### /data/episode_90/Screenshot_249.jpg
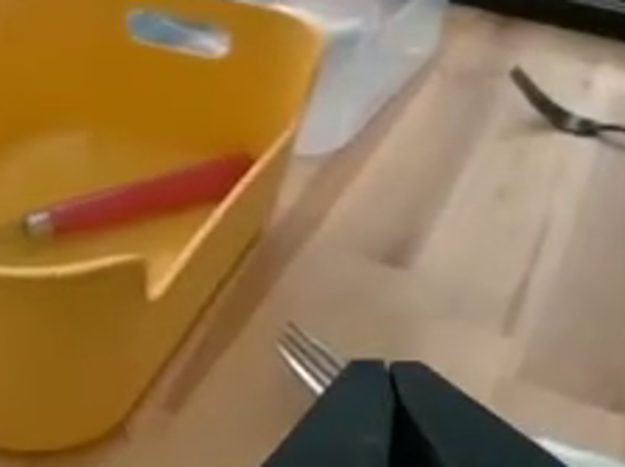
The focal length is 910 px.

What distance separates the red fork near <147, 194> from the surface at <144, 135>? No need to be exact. around 2 inches
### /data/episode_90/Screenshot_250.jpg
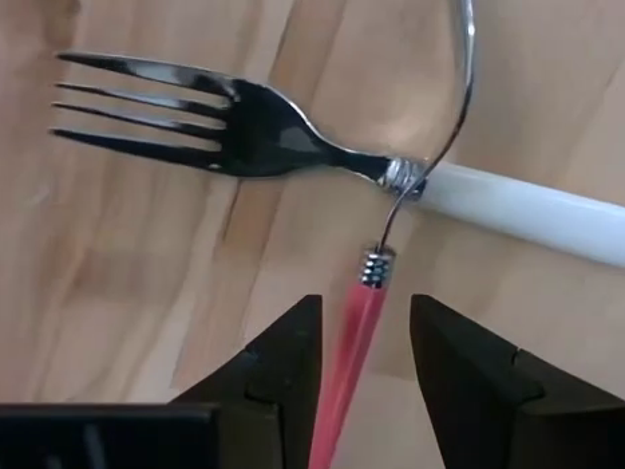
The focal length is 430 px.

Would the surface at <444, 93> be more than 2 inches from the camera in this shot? yep
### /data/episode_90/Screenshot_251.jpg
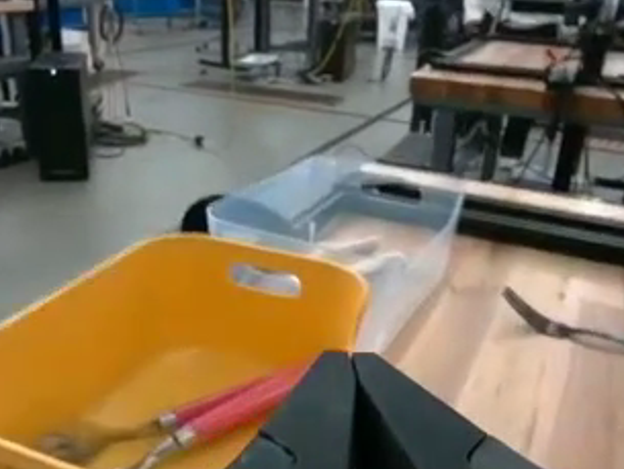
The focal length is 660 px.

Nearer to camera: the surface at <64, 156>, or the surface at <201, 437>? the surface at <201, 437>
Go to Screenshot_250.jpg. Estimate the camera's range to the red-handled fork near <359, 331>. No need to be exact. around 5 inches
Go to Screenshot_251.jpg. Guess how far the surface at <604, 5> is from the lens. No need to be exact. around 53 inches
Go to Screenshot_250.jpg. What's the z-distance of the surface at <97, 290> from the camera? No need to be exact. around 5 inches
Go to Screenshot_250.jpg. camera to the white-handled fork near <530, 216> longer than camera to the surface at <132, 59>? yep
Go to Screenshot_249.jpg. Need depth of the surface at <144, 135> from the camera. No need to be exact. around 16 inches
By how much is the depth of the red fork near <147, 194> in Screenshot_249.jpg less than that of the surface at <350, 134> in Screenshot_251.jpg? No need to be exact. 155 inches
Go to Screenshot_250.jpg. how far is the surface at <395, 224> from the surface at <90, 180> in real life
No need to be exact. around 3 inches
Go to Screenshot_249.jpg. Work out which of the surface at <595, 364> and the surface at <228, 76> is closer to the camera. the surface at <595, 364>
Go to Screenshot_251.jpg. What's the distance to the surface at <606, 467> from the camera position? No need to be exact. around 14 inches
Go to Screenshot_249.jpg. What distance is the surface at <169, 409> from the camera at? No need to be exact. around 11 inches
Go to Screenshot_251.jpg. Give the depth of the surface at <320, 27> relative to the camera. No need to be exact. around 212 inches
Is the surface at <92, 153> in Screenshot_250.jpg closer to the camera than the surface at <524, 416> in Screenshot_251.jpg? yep
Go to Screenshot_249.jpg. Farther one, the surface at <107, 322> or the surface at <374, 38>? the surface at <374, 38>
